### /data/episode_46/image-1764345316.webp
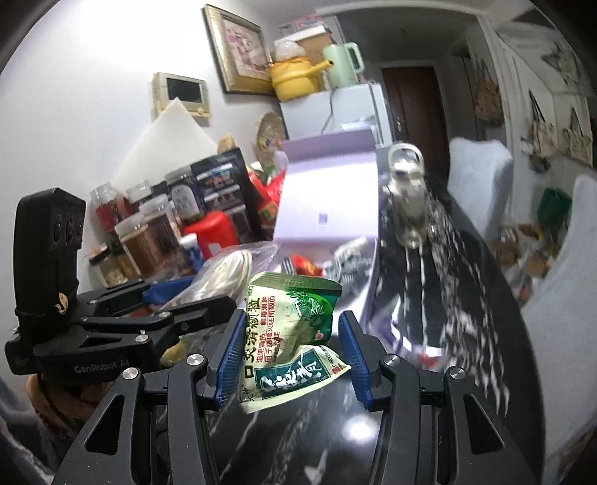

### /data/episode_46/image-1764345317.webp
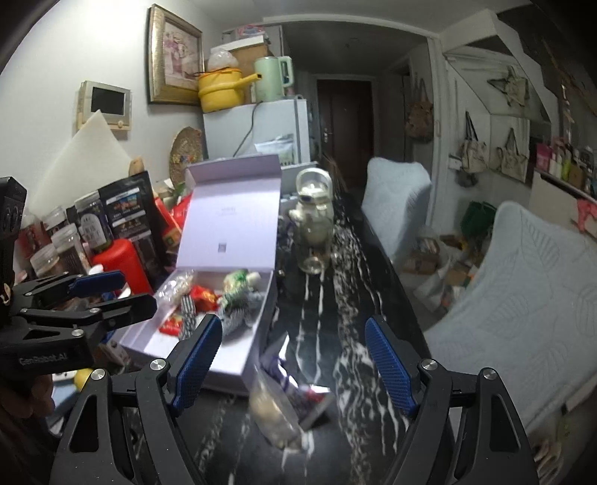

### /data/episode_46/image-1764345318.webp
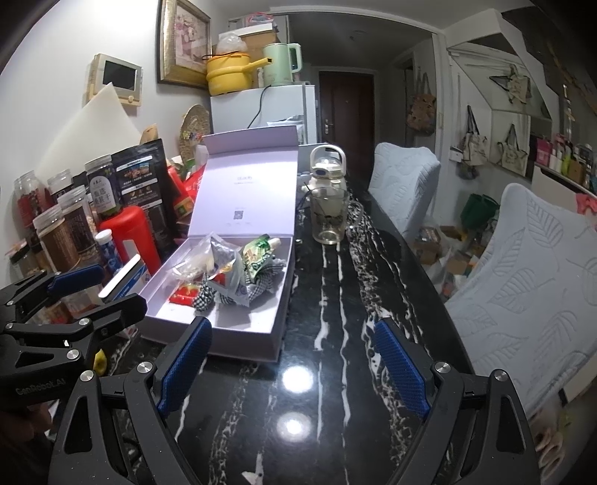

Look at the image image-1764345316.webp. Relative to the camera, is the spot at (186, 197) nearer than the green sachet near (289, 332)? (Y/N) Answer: N
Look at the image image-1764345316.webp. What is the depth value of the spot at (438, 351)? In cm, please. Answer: 19.3 cm from the camera.
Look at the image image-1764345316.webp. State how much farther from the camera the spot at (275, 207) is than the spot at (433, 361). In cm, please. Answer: I'd say 33.9 cm.
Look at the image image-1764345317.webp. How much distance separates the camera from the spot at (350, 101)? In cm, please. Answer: About 310.3 cm from the camera.
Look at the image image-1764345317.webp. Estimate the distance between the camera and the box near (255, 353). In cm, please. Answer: Approximately 29.4 cm.
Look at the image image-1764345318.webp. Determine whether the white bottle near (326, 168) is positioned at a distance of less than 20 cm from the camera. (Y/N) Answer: N
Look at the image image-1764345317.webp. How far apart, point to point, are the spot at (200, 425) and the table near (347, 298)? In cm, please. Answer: approx 33.8 cm
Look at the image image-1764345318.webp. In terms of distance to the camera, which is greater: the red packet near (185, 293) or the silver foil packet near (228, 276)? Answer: The red packet, I'd say.
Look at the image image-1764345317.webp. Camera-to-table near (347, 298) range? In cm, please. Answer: Roughly 43.2 cm.
